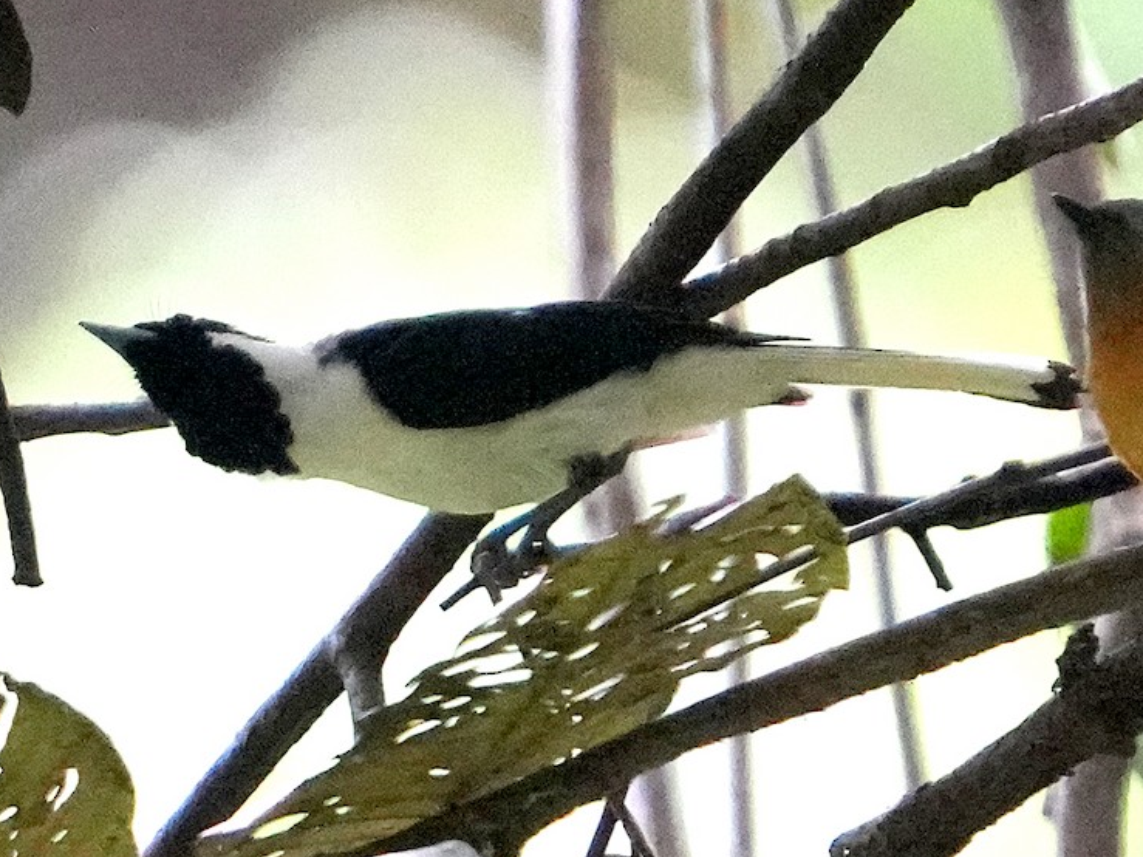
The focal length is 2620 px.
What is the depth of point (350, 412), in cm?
42.0
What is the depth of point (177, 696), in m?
0.547
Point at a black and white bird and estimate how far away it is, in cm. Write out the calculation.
Pixel: (500, 392)
Endpoints: (158, 406), (1071, 368)
Span in the image = √((1071 − 158)² + (406 − 368)²) = 914 px
Real span ≈ 14.6 cm
Distance = focal length × real span ÷ span in the image = 2620 × 14.6 ÷ 914 = 41.9 cm
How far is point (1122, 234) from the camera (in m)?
0.402
